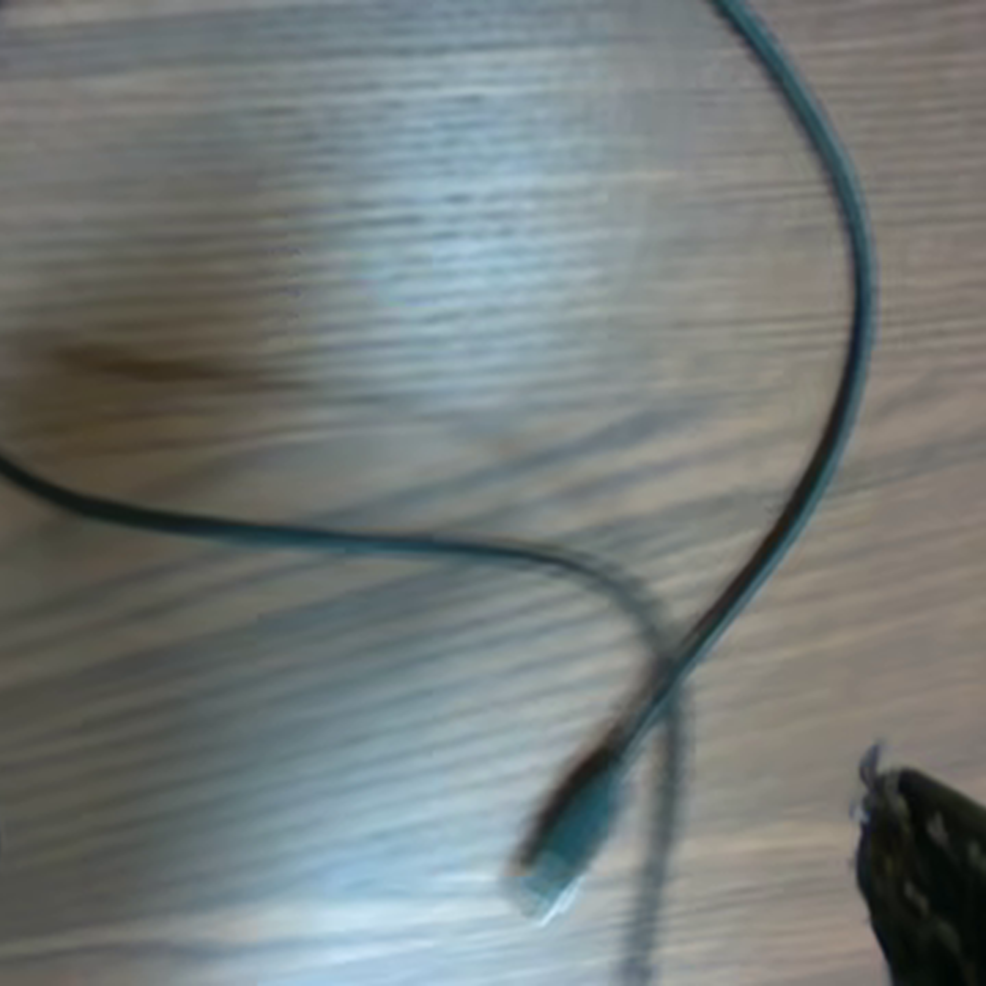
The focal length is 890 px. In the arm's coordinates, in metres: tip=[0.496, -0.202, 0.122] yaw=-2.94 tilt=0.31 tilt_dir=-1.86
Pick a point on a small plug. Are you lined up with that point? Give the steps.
Small plug: at (571, 833)
Spot straight below the gripper: (353, 540)
Error right in the image ≈ 0.060 m
Error up in the image ≈ -0.083 m
Image right, in the arm's axes = (cos(yaw), sin(yaw)) = (cos(-2.94), sin(-2.94)) = (-0.980, -0.200)
Image up, in the arm's axes = (-sin(yaw), cos(yaw)) = (0.200, -0.980)
Move = error right × image right + error up × image up = 0.060 × (-0.980, -0.200) + (-0.083) × (0.200, -0.980) = (-0.075, 0.069) m
New position = tip + move = (0.496, -0.202) + (-0.075, 0.069) = (0.421, -0.133) m
Distance to move = √((-0.075)² + 0.069²) = 0.102 m
Lined up (within 0.02 m)? 0.102 ≥ 0.02, so no
